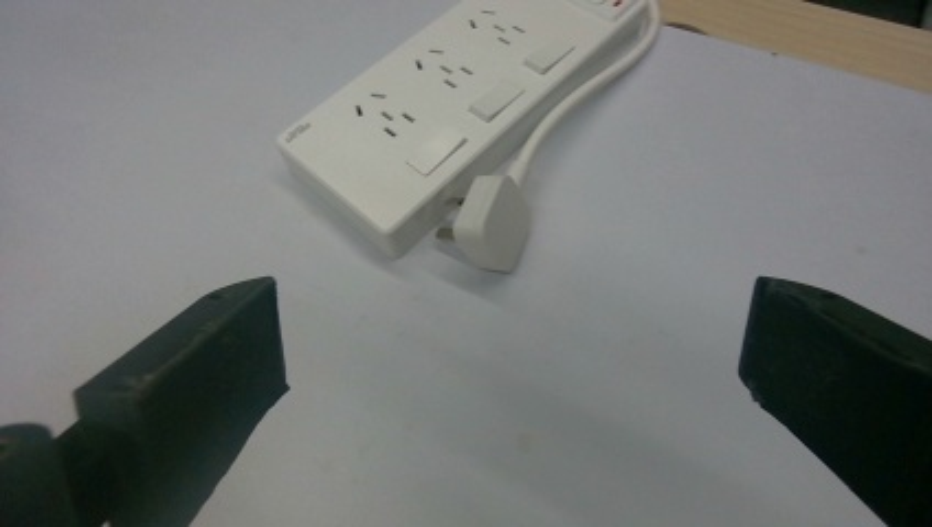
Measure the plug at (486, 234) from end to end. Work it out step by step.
Actual size ≈ 3.9 cm
Opposite edges: (468, 261), (517, 190)
Size in the image = sqrt((517 - 468)^2 + (261 - 190)^2) = 86 px
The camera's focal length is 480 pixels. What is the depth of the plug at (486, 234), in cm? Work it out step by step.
Depth = focal length * actual size / size in the image = 480 * 3.9 / 86 = 21.8 cm
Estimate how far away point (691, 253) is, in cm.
22.8
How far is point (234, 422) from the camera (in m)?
0.076
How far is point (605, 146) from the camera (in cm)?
25.9
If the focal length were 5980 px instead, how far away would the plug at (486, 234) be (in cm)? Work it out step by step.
Depth = focal length * actual size / size in the image = 5980 * 3.9 / 86 = 271.2 cm
